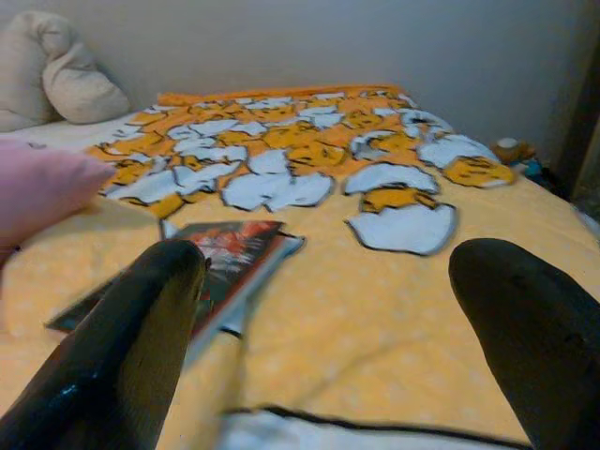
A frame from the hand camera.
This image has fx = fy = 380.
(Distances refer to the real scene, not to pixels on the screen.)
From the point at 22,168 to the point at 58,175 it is 3.1 centimeters.
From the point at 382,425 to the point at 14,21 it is 138.3 centimeters.
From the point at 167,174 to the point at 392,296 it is 47.6 centimeters.
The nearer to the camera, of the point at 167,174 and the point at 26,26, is the point at 167,174.
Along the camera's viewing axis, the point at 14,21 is 106.5 centimeters out.
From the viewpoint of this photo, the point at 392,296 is 34.6 centimeters away.
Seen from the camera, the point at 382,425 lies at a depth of 24.9 centimeters.
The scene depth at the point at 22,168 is 38.2 centimeters.
